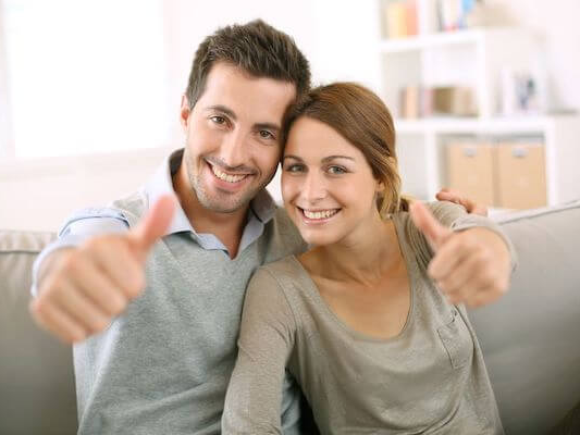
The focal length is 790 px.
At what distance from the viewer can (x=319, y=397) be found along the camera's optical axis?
57.6 inches

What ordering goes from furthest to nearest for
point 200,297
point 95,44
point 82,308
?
point 95,44, point 200,297, point 82,308

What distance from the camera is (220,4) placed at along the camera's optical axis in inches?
200

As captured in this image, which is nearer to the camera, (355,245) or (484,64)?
(355,245)

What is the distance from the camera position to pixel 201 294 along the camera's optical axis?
1.40m

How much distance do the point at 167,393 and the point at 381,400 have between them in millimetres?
383

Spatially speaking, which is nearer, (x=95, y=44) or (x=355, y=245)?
(x=355, y=245)

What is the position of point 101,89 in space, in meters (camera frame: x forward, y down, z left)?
(4.88, -0.79, 1.16)

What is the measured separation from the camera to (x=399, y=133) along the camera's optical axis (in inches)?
200

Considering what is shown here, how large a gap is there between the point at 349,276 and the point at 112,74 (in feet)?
12.3

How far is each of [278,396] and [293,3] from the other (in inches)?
175

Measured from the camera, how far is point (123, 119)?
4999 mm

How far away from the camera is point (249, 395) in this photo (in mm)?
1314

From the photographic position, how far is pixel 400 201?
65.7 inches

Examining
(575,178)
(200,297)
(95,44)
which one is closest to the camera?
(200,297)

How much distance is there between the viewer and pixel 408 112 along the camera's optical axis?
197 inches

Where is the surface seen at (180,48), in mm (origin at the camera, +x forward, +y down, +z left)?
(5019, -1072, 696)

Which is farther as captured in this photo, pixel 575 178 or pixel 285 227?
pixel 575 178

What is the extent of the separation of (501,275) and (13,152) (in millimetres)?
3948

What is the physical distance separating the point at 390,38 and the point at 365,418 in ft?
12.9

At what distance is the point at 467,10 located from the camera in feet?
14.7

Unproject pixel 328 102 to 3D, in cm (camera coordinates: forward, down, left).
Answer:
(146, -21, -7)

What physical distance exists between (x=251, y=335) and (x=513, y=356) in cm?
59
